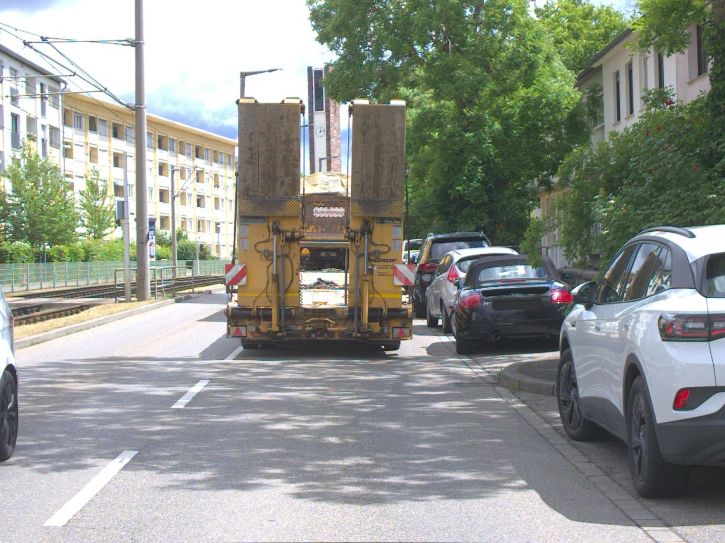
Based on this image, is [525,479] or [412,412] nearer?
[525,479]

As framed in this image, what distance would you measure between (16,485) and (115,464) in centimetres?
113

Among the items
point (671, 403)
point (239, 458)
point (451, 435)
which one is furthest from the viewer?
point (451, 435)

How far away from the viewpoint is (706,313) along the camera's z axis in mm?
8603

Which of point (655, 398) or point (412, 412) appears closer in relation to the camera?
point (655, 398)

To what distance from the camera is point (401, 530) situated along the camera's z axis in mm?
8447

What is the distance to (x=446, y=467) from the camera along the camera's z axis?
10827 millimetres

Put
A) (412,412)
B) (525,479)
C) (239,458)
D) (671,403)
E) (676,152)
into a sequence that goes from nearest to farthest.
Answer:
(671,403)
(525,479)
(239,458)
(412,412)
(676,152)

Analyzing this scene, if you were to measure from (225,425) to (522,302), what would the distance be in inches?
355

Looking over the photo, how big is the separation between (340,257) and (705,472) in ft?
78.1

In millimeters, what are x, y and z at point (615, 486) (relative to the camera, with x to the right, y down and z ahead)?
(1614, 1365, 9942)

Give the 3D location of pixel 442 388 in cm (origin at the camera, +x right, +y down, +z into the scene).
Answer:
(85, 124, 1665)

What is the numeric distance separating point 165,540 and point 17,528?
92 centimetres

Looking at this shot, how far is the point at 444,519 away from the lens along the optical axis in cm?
887

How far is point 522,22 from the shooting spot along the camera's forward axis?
42.6 metres

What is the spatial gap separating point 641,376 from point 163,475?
3.24 m

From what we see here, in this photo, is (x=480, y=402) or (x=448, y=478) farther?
(x=480, y=402)

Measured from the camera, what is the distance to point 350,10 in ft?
155

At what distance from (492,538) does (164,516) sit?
1.90 metres

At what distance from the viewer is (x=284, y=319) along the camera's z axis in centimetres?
2047

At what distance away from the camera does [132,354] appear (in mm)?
21688

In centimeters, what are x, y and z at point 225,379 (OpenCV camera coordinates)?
(-156, 123, 1767)

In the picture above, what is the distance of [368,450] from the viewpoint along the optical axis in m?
11.6
